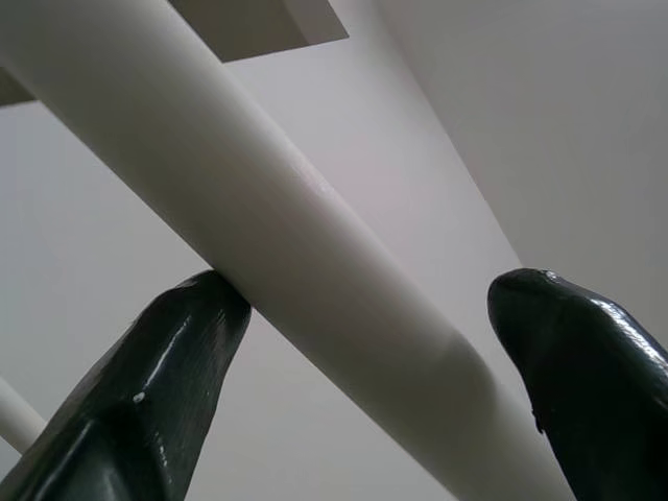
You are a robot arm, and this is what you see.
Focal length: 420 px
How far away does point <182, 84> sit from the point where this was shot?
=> 7.1 centimeters, roughly.
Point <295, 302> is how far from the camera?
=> Maybe 7.9 centimeters.
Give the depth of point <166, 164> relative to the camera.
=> It's about 7.2 centimeters away.
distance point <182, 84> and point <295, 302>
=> Roughly 4.3 centimeters.
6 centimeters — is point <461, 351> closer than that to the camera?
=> no
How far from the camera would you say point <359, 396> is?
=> Depth: 8.6 centimeters.
